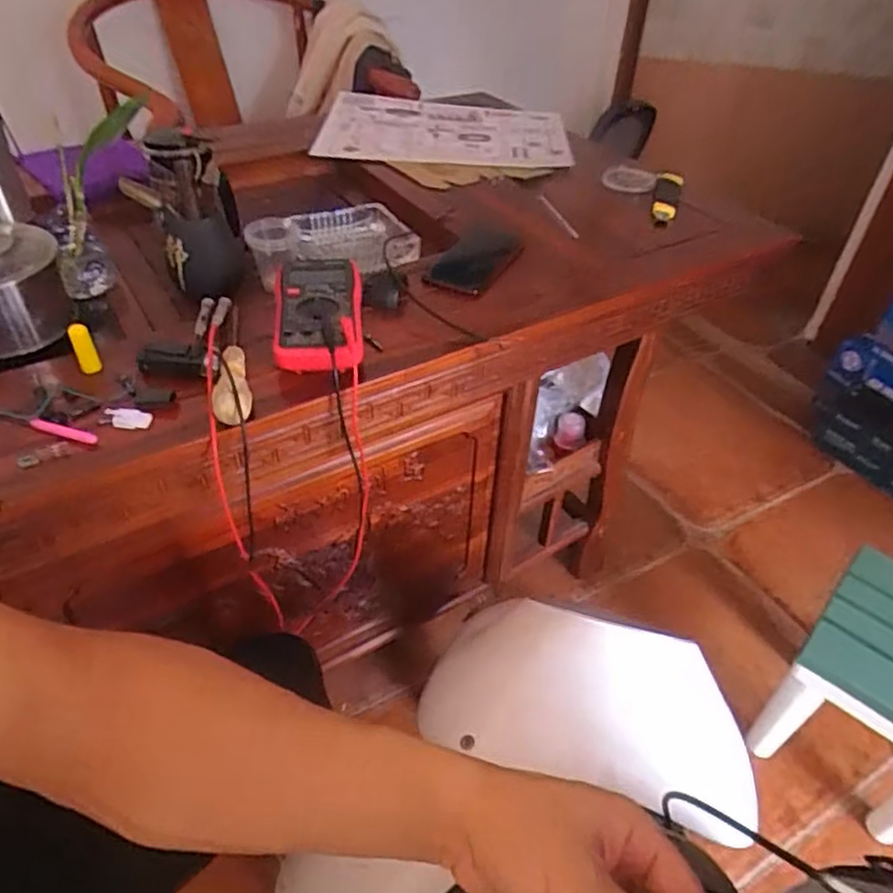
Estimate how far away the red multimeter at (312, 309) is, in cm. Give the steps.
Opposite edges: (318, 259), (318, 373)
True span across the line of sight ≈ 12.0 cm
Apparent span = 373 − 259 = 114 px
Focal length ≈ 670 px
Distance from the camera = focal length × true span / apparent span = 670 × 12.0 / 114 = 70.5 cm
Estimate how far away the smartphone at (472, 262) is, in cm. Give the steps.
Opposite edges: (422, 279), (520, 241)
True span across the line of sight ≈ 13.5 cm
Apparent span = √((520 − 422)² + (279 − 241)²) = 105 px
Distance from the camera = focal length × true span / apparent span = 670 × 13.5 / 105 = 86.1 cm
